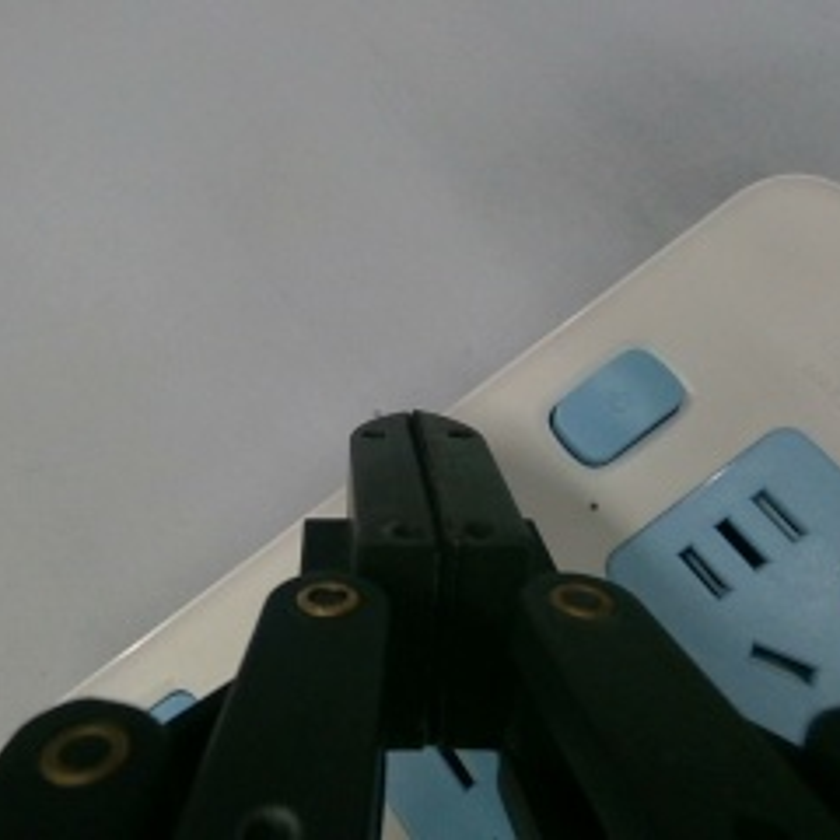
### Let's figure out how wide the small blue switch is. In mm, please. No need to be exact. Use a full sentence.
The breadth of the small blue switch is about 12 millimeters.

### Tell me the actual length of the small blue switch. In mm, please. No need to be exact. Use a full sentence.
A ruler laid along the small blue switch would read about 19 millimeters.

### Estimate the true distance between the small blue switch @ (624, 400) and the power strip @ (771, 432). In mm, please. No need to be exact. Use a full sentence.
The power strip @ (771, 432) lies at a distance from the small blue switch @ (624, 400) of about 20 millimeters.

